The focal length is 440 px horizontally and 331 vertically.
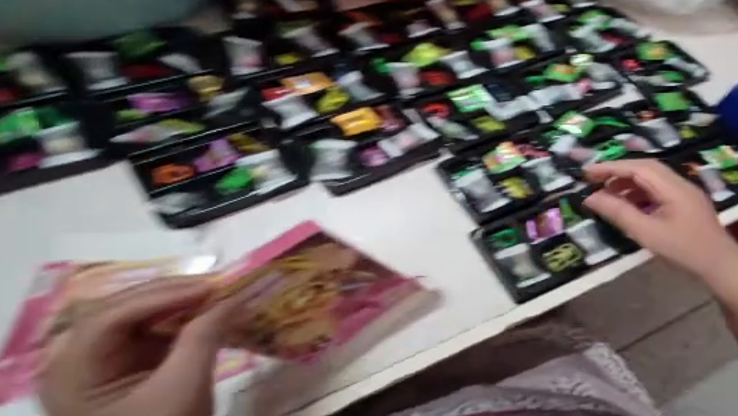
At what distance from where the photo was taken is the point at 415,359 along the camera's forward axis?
1.218 ft

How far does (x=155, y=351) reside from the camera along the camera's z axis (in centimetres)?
30.4

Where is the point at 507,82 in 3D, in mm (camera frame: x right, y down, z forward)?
(147, -191, 483)

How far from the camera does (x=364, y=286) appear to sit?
1.105 ft

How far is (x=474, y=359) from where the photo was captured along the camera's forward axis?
1.489 ft

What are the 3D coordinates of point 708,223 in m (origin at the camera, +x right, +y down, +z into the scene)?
(0.211, 0.018, 0.235)

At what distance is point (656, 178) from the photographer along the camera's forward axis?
9.77 inches

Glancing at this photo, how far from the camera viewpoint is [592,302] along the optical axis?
951mm

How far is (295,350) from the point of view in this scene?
358mm

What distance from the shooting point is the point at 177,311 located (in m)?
0.297

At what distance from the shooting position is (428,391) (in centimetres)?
42.9
